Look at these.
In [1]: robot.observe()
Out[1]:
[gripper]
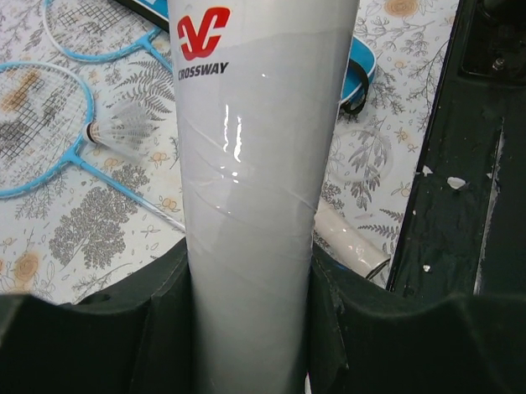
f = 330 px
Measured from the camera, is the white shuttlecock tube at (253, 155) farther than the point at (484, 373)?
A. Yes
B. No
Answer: A.
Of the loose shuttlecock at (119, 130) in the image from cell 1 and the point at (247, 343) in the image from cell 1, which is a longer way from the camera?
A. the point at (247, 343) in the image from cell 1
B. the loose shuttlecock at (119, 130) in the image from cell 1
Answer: B.
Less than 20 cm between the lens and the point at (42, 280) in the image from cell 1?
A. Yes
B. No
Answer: B.
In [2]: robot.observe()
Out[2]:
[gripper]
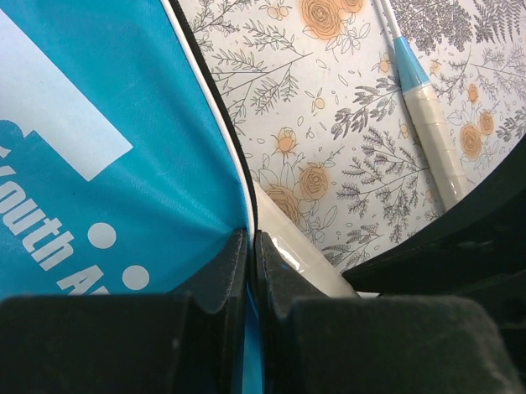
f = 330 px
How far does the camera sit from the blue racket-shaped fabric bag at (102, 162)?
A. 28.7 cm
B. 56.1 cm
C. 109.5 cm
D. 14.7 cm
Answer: D.
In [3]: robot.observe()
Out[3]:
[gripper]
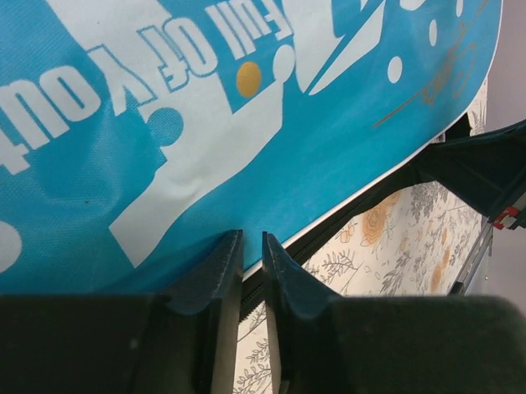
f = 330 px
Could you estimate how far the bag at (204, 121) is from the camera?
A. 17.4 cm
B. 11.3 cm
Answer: B.
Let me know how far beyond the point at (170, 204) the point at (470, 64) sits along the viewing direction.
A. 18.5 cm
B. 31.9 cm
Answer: A.
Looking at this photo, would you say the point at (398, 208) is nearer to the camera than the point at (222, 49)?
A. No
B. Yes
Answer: A.
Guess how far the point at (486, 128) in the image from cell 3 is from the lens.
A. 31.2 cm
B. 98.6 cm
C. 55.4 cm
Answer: C.
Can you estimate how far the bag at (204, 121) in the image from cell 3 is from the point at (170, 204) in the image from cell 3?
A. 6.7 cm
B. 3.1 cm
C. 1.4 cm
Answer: B.
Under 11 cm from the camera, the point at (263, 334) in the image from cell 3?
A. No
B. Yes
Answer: A.
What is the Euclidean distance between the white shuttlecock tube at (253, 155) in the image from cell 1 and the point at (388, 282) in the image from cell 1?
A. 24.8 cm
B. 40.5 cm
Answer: A.
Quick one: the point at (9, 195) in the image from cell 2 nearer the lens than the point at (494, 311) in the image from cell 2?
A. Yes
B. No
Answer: B.
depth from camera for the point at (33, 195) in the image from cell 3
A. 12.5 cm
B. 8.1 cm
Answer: B.
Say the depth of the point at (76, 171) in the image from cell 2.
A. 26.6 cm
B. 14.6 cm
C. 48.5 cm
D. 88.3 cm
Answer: B.
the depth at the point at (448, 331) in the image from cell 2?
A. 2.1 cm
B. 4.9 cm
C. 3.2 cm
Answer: C.
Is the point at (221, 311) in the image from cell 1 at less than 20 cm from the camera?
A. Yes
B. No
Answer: A.
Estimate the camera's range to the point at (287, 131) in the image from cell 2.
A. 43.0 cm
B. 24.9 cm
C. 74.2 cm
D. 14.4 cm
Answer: B.
